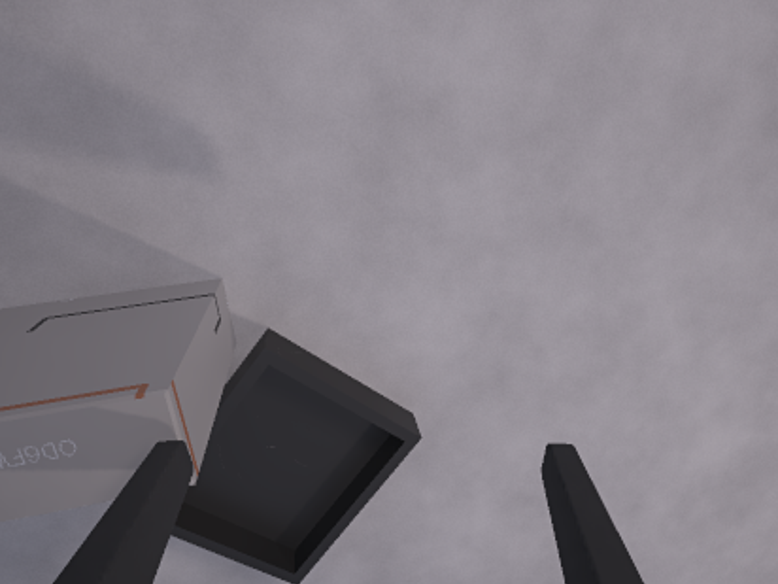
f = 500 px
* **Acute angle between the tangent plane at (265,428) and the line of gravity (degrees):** 90 degrees
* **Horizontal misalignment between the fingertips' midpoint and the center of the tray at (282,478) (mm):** 70 millimeters
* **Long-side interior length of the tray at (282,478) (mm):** 80 millimeters
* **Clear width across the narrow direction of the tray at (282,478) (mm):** 66 millimeters
